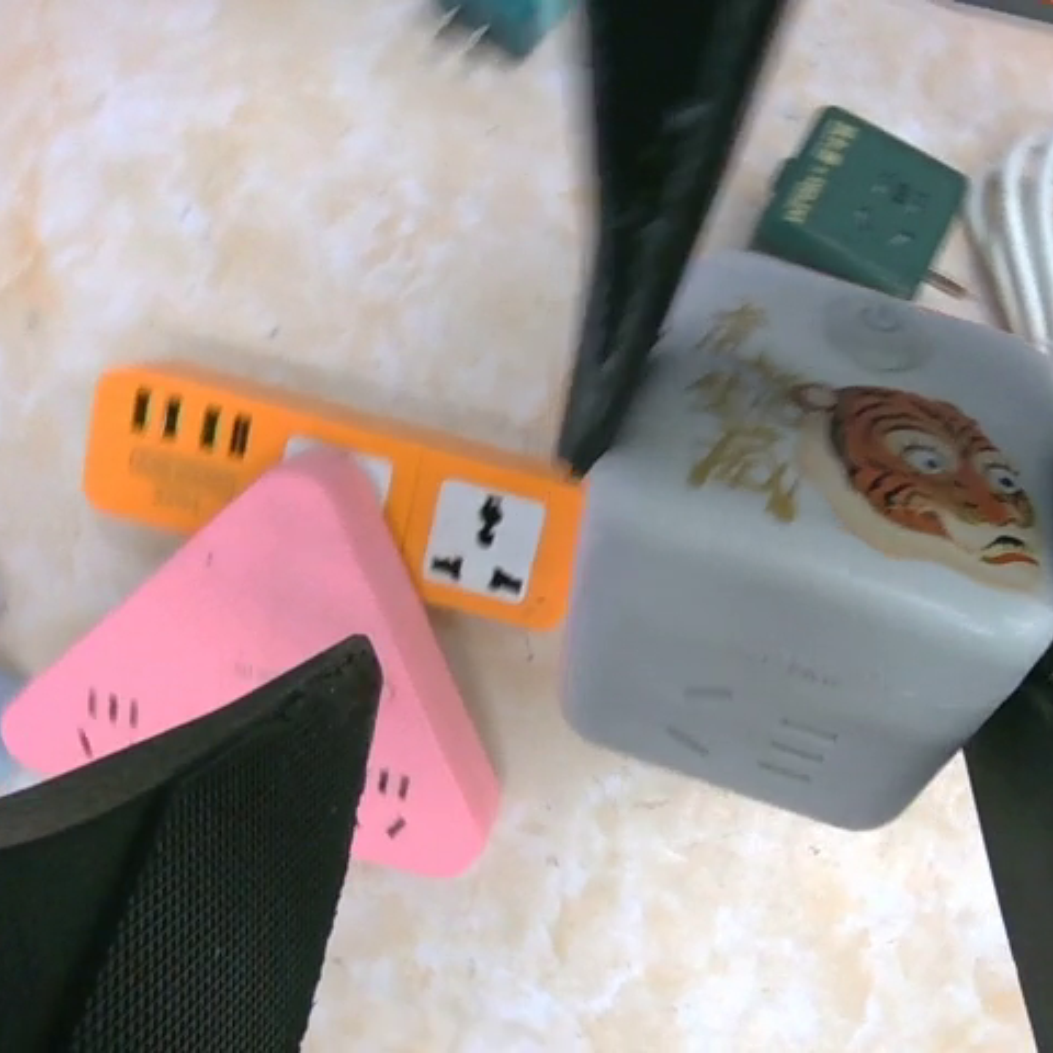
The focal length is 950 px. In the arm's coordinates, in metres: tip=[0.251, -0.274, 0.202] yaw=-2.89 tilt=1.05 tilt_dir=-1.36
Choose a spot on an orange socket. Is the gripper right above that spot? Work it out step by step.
Orange socket: at (194, 428)
Going straight down, the gripper lands at: (671, 649)
Offset right in the image ≈ -0.140 m
Offset up in the image ≈ 0.075 m
Image right, in the arm's axes = (cos(yaw), sin(yaw)) = (cos(-2.89), sin(-2.89)) = (-0.969, -0.249)
Image up, in the arm's axes = (-sin(yaw), cos(yaw)) = (0.249, -0.969)
Move = offset right × image right + offset up × image up = -0.140 × (-0.969, -0.249) + 0.075 × (0.249, -0.969) = (0.154, -0.038) m
Goal = tip + move = (0.251, -0.274) + (0.154, -0.038) = (0.405, -0.312) m
Distance to move = √(0.154² + (-0.038)²) = 0.159 m
Lined up (within 0.02 m)? 0.159 ≥ 0.02, so no
